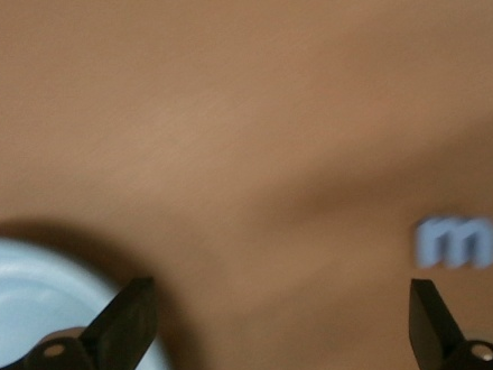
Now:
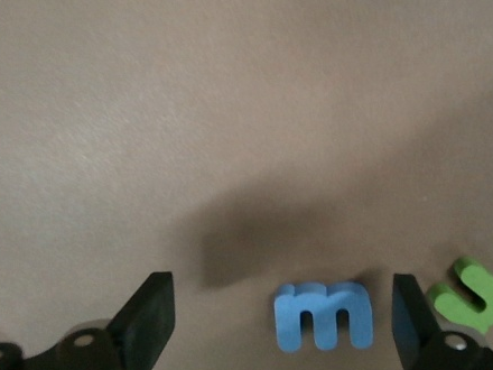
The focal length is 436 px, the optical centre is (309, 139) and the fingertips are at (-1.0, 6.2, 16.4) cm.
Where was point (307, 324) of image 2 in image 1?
[441, 247]
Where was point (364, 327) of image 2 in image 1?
[488, 251]
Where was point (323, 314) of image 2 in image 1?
[454, 240]
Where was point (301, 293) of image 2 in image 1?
[438, 223]
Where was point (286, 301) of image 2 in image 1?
[425, 228]
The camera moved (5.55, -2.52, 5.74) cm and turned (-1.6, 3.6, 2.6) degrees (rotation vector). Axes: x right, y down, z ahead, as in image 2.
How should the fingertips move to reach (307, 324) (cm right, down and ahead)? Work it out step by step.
Match in image 1: (441, 247)
Lens distortion: small
Corrected for the turn = (441, 247) rotated by (1.6, -3.6, -2.6) degrees = (415, 227)
Disparity in x = 415 − 307 = 108 px
Pixels from centre = 415 − 309 = 106 px
Depth = (focal length × move right − pixels from centre × move ahead) ÷ disparity = (436 × 5.55 − 106 × 5.74) ÷ 108 = (2419.8 − 608.44) ÷ 108 = 1811.36 ÷ 108 = 16.8 cm
Right of the camera = (x − centre x) × depth ÷ focal length = (307 − 309) × 16.8 ÷ 436 = -0.1 cm
Down from the camera = (y − centre y) × depth ÷ focal length = (324 − 139) × 16.8 ÷ 436 = 7.1 cm
From the fingertips = (right, down, depth) − fingertips = (-0.1, 7.1, 16.8) − (-1.0, 6.2, 16.4) = (0.9, 0.9, 0.4) cm
If I closed now, would that point be between the fingertips? maybe
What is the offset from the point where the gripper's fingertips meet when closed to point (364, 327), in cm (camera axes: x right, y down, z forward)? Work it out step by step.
Match in image 1: (488, 251)
Lens distortion: small
Corrected for the turn = (488, 251) rotated by (1.6, -3.6, -2.6) degrees = (460, 228)
Disparity in y = 228 − 327 = -99 px
Pixels from centre = 228 − 139 = 89 px
Depth = (focal length × move down − pixels from centre × move ahead) ÷ disparity = (436 × (-2.52) − 89 × 5.74) ÷ (-99) = (-1098.72 − 510.86) ÷ (-99) = -1609.58 ÷ (-99) = 16.3 cm
Right of the camera = (x − centre x) × depth ÷ focal length = (364 − 309) × 16.3 ÷ 436 = 2.1 cm
Down from the camera = (y − centre y) × depth ÷ focal length = (327 − 139) × 16.3 ÷ 436 = 7.0 cm
From the fingertips = (right, down, depth) − fingertips = (2.1, 7.0, 16.3) − (-1.0, 6.2, 16.4) = (3.1, 0.8, -0.1) cm
If I closed now, would that point be between the fingertips? maybe
